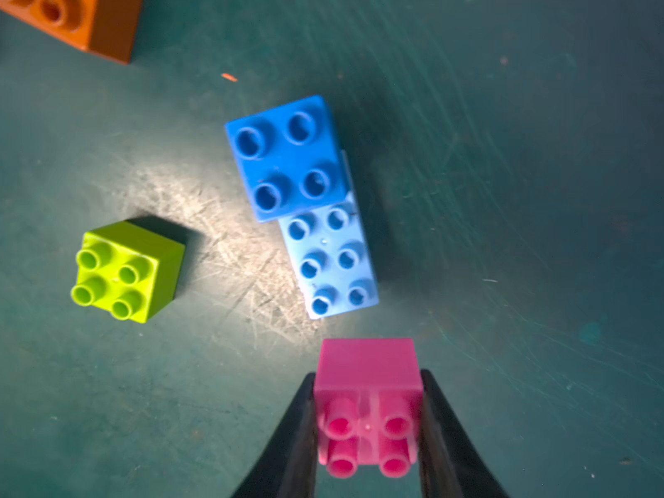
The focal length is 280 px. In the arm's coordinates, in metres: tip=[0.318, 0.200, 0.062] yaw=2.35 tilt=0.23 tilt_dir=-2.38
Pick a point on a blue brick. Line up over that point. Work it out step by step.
Blue brick: at (284, 157)
Spot straight below the gripper: (374, 403)
Offset right in the picture ~ -0.029 m
Offset up in the picture ~ 0.075 m
Picture right, in the arm's axes = (cos(yaw), sin(yaw)) = (cos(2.35), sin(2.35)) = (-0.703, 0.711)
Picture up, in the arm's axes = (-sin(yaw), cos(yaw)) = (-0.711, -0.703)
Move = offset right * picture right + offset up * picture up = -0.029 * (-0.703, 0.711) + 0.075 * (-0.711, -0.703) = (-0.033, -0.073) m
New position = tip + move = (0.318, 0.200) + (-0.033, -0.073) = (0.285, 0.127) m
Distance to move = sqrt((-0.033)**2 + (-0.073)**2) = 0.080 m
Lined up before moving (within 0.02 m)? 0.080 >= 0.02, so no
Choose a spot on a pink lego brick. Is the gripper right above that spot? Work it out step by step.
Pink lego brick: at (369, 401)
Spot straight below the gripper: (374, 403)
Offset right in the picture ~ -0.002 m
Offset up in the picture ~ 0.015 m
Picture right, in the arm's axes = (cos(yaw), sin(yaw)) = (cos(2.35), sin(2.35)) = (-0.703, 0.711)
Picture up, in the arm's axes = (-sin(yaw), cos(yaw)) = (-0.711, -0.703)
Move = offset right * picture right + offset up * picture up = -0.002 * (-0.703, 0.711) + 0.015 * (-0.711, -0.703) = (-0.009, -0.012) m
New position = tip + move = (0.318, 0.200) + (-0.009, -0.012) = (0.309, 0.188) m
Distance to move = sqrt((-0.009)**2 + (-0.012)**2) = 0.015 m
Lined up (within 0.02 m)? 0.015 < 0.02, so yes
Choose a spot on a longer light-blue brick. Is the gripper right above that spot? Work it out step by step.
Longer light-blue brick: at (334, 262)
Spot straight below the gripper: (374, 403)
Offset right in the picture ~ -0.015 m
Offset up in the picture ~ 0.036 m
Picture right, in the arm's axes = (cos(yaw), sin(yaw)) = (cos(2.35), sin(2.35)) = (-0.703, 0.711)
Picture up, in the arm's axes = (-sin(yaw), cos(yaw)) = (-0.711, -0.703)
Move = offset right * picture right + offset up * picture up = -0.015 * (-0.703, 0.711) + 0.036 * (-0.711, -0.703) = (-0.015, -0.036) m
New position = tip + move = (0.318, 0.200) + (-0.015, -0.036) = (0.303, 0.164) m
Distance to move = sqrt((-0.015)**2 + (-0.036)**2) = 0.039 m
Lined up (within 0.02 m)? 0.039 >= 0.02, so no
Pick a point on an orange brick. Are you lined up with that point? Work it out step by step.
Orange brick: at (76, 21)
Spot straight below the gripper: (374, 403)
Offset right in the picture ~ -0.106 m
Offset up in the picture ~ 0.119 m
Picture right, in the arm's axes = (cos(yaw), sin(yaw)) = (cos(2.35), sin(2.35)) = (-0.703, 0.711)
Picture up, in the arm's axes = (-sin(yaw), cos(yaw)) = (-0.711, -0.703)
Move = offset right * picture right + offset up * picture up = -0.106 * (-0.703, 0.711) + 0.119 * (-0.711, -0.703) = (-0.010, -0.159) m
New position = tip + move = (0.318, 0.200) + (-0.010, -0.159) = (0.308, 0.041) m
Distance to move = sqrt((-0.010)**2 + (-0.159)**2) = 0.159 m
Lined up (within 0.02 m)? 0.159 >= 0.02, so no
